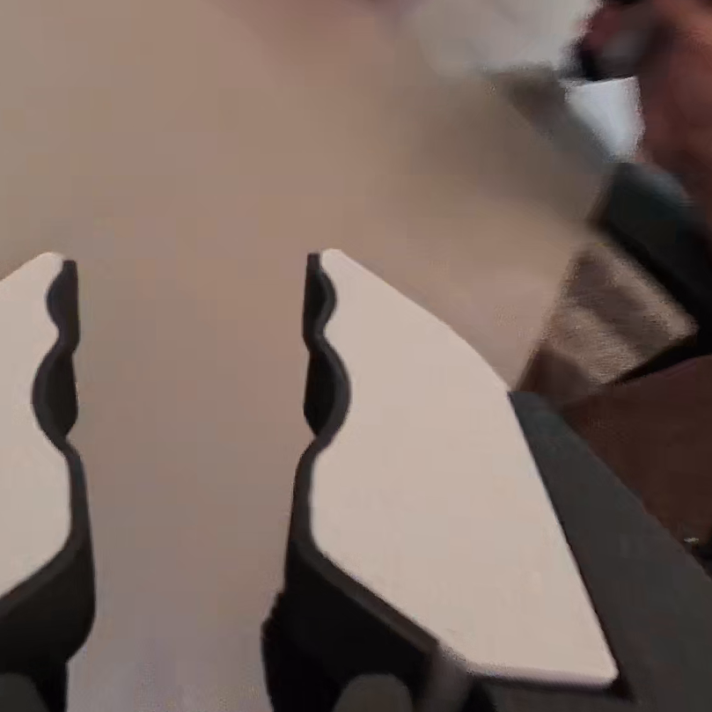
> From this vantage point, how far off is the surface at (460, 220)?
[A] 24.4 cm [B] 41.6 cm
[B]
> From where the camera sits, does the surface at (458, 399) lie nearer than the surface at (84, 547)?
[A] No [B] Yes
[A]
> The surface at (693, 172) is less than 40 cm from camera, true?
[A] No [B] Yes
[A]
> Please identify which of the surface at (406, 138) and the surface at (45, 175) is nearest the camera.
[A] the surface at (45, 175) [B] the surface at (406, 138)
[A]
